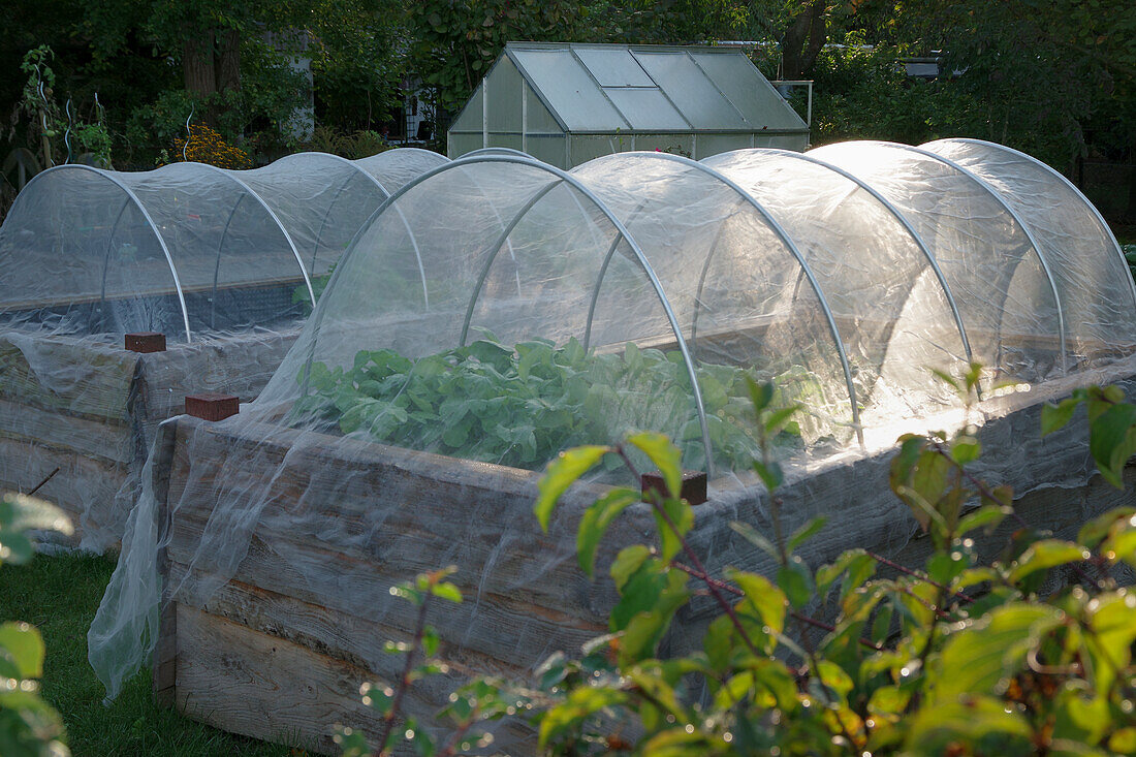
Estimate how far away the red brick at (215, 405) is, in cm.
364.8
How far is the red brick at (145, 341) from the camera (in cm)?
513.3
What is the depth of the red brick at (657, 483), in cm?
266.2
